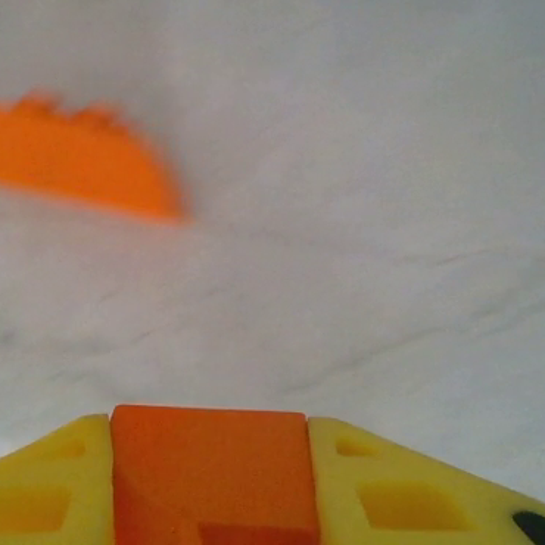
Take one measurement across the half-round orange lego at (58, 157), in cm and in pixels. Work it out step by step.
Real size ≈ 2.1 cm
Edge pixels: (50, 197), (69, 110)
Size in pixels = √((69 − 50)² + (197 − 110)²) = 89 px
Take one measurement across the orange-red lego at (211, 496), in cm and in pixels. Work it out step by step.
Real size ≈ 2.4 cm
Edge pixels: (115, 496), (314, 496)
Size in pixels = 314 − 115 = 199 px
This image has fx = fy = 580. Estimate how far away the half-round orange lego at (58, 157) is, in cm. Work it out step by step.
Distance = focal length × real size / size in pixels = 580 × 2.1 / 89 = 13.7 cm
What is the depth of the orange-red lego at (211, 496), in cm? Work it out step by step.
Distance = focal length × real size / size in pixels = 580 × 2.4 / 199 = 7.0 cm
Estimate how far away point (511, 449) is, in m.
0.151
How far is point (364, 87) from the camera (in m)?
0.157
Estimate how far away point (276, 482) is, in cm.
7.3
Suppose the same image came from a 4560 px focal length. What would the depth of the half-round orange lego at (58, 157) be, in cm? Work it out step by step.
Distance = focal length × real size / size in pixels = 4560 × 2.1 / 89 = 107.6 cm
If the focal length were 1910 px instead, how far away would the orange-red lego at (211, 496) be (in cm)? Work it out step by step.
Distance = focal length × real size / size in pixels = 1910 × 2.4 / 199 = 23.0 cm
